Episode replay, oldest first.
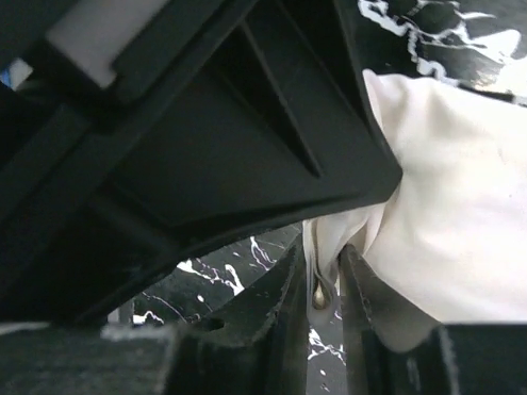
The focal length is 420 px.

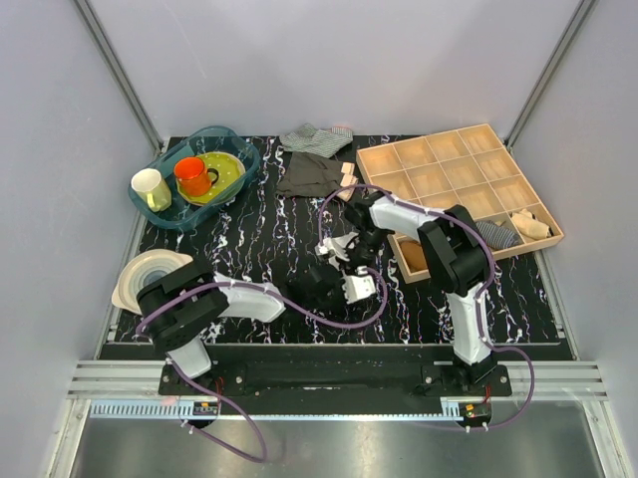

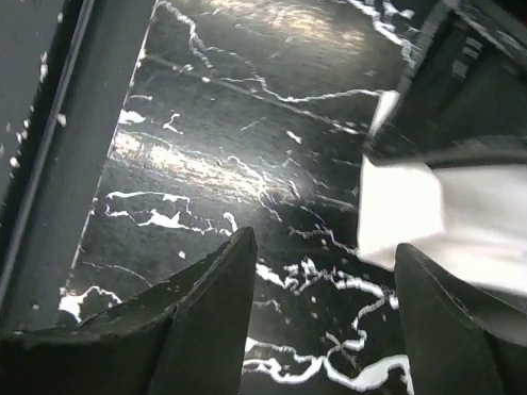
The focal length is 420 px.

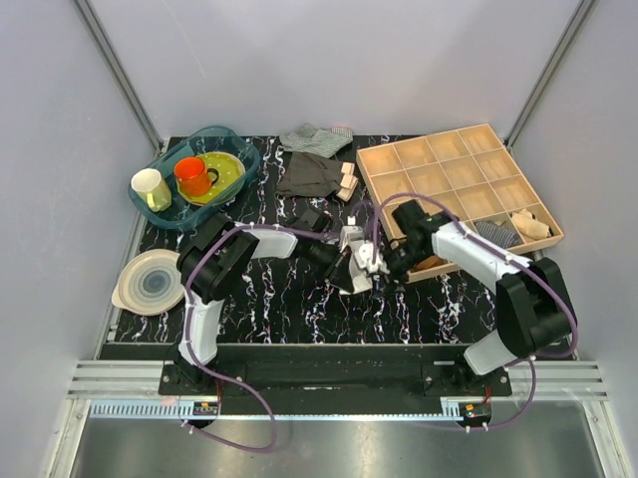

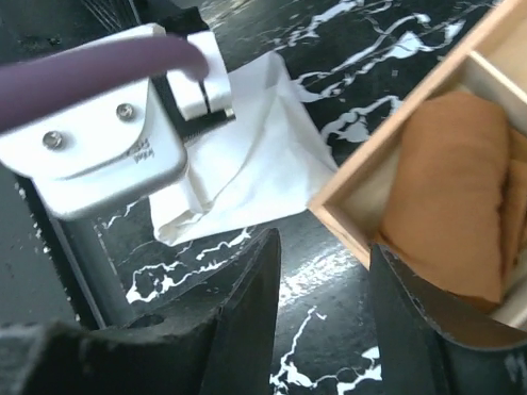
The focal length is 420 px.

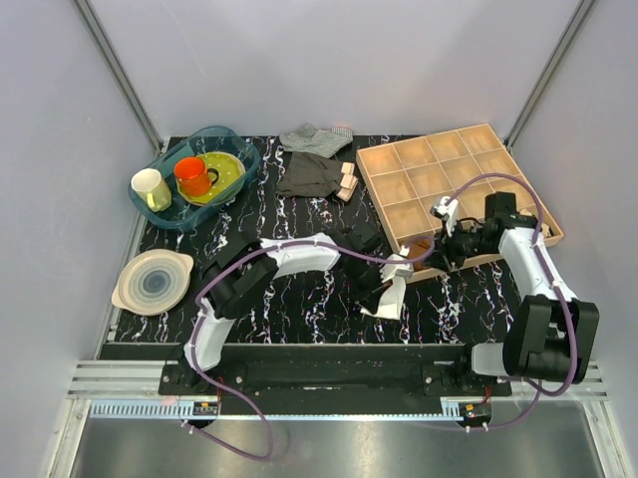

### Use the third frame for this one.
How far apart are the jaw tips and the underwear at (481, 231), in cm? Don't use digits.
Eleven centimetres.

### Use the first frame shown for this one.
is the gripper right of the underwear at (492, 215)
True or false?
False.

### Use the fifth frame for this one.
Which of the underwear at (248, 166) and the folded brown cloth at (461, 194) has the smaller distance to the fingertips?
The folded brown cloth.

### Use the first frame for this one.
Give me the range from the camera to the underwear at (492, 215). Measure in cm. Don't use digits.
Thirteen centimetres.

